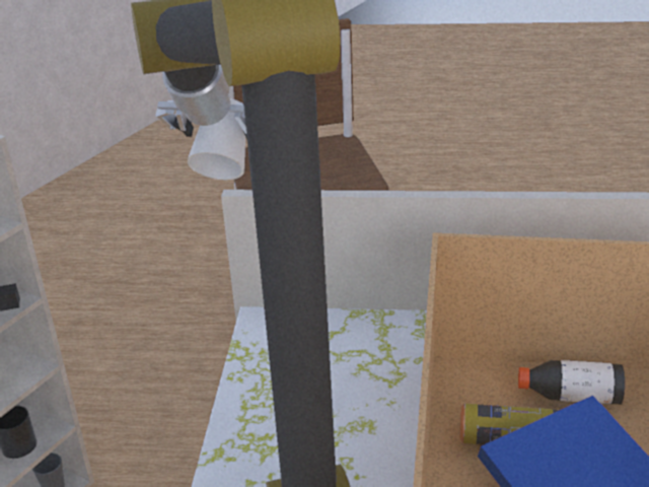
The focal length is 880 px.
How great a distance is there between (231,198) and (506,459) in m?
0.575

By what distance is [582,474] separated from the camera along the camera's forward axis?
3.479ft

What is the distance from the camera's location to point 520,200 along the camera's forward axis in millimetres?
1322

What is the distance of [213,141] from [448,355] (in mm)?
488

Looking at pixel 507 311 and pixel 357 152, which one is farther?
pixel 357 152

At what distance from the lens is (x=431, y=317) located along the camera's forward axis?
42.22 inches

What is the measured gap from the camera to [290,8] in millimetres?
668

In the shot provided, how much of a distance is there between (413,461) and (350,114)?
1850mm

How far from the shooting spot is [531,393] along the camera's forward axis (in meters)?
1.267

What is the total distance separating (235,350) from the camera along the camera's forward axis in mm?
1379

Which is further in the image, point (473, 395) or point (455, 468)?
point (473, 395)

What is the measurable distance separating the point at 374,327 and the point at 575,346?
313 millimetres

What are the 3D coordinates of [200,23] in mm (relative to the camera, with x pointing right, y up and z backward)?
(-112, 198, -792)

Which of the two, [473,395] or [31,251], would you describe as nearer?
[473,395]

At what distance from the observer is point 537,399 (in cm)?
125.6

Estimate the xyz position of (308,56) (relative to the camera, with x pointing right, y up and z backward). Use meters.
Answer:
(-0.012, 0.145, -0.684)

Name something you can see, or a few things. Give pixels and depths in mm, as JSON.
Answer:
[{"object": "cup", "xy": [220, 143], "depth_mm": 1156}, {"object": "bottle", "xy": [575, 380], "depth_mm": 1215}]

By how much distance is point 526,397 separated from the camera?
4.134 ft
